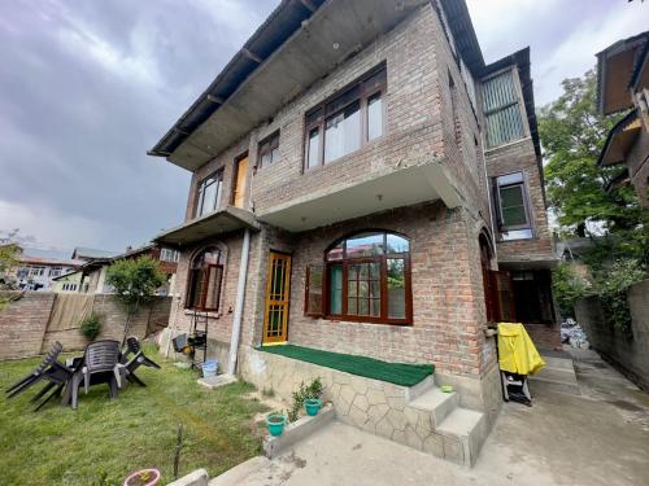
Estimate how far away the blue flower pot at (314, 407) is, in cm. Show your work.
Edges: (313, 398), (313, 416)
True size ≈ 25.8 cm
Size in the image = 416 - 398 = 18 px
Focal length ≈ 260 px
Depth = focal length · true size / size in the image = 260 · 25.8 / 18 = 372.7 cm
